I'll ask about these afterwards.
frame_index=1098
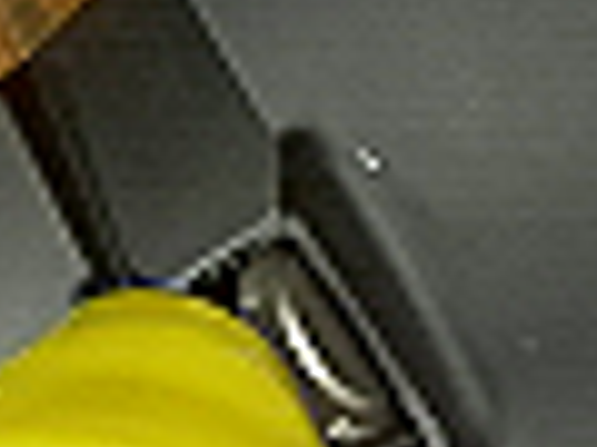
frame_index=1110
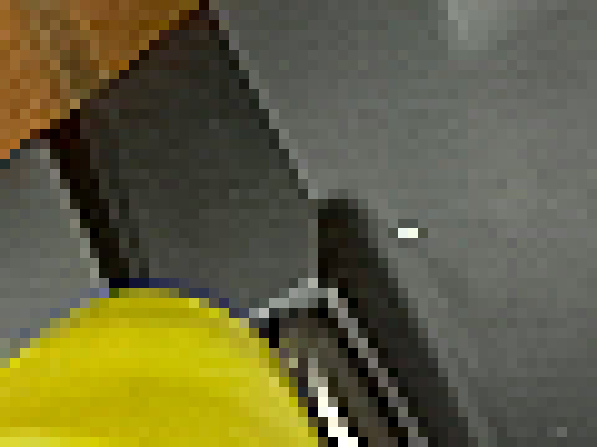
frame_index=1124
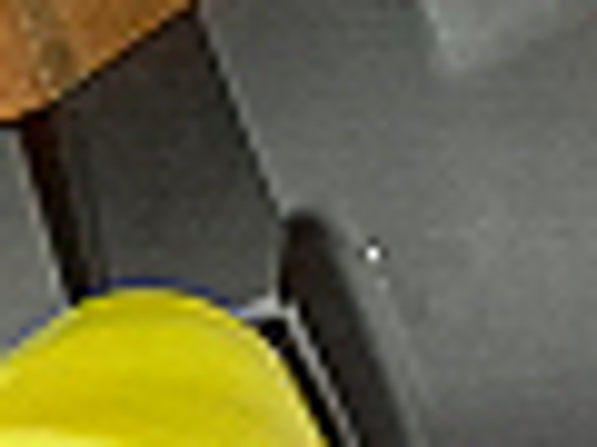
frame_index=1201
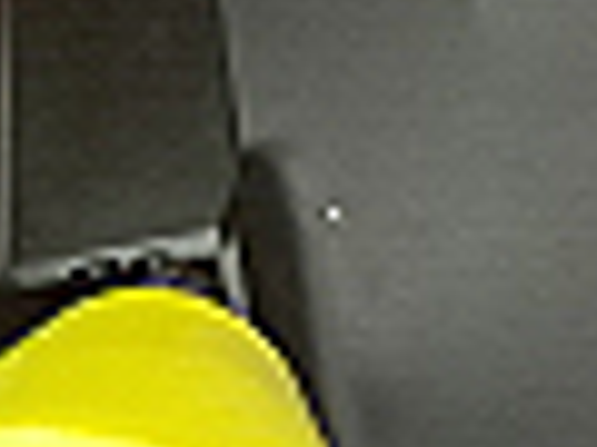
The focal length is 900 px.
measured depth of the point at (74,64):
596 mm
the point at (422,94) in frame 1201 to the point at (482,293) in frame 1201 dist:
106 mm
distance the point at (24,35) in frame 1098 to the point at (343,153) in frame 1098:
575 mm
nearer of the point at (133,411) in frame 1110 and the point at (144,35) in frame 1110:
the point at (133,411) in frame 1110
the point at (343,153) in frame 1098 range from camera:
552 mm
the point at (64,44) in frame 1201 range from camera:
601 mm
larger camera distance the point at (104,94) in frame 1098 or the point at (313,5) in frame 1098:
the point at (104,94) in frame 1098
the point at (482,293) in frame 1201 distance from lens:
457 mm
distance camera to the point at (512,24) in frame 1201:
466 mm
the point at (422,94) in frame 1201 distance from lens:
475 mm
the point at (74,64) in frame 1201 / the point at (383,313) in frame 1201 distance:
278 mm
